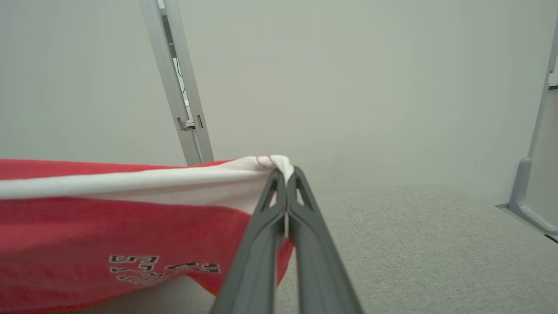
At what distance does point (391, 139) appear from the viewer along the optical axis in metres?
0.707

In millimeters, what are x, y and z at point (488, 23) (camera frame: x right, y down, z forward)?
(544, -347, 614)

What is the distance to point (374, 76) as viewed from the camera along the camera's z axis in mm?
642

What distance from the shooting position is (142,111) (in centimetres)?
63.3

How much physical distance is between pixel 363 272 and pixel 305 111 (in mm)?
460

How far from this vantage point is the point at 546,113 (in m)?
0.709

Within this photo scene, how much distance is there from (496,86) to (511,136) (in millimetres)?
175

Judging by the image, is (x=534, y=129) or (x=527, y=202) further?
(x=527, y=202)

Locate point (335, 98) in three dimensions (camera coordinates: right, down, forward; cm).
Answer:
(15.0, -15.5, 65.5)

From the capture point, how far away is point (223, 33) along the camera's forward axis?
58.4 cm

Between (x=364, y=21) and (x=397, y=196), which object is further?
(x=364, y=21)

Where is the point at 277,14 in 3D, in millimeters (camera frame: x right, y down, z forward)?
(-4, -339, 578)

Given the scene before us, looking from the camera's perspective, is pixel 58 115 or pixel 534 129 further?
pixel 534 129

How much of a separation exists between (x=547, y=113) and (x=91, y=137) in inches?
51.82

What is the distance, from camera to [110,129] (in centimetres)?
64.2

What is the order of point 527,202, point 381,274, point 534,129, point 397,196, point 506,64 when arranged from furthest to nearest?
point 527,202, point 534,129, point 506,64, point 397,196, point 381,274

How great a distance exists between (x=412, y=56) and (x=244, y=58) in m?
0.433

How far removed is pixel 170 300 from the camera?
26.8 centimetres

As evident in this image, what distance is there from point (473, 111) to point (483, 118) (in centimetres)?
4.5

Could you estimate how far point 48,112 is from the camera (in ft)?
2.019

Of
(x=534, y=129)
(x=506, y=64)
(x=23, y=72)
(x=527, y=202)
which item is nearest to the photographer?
(x=23, y=72)

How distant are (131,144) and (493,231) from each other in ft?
2.545

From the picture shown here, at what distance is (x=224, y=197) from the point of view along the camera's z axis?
110mm
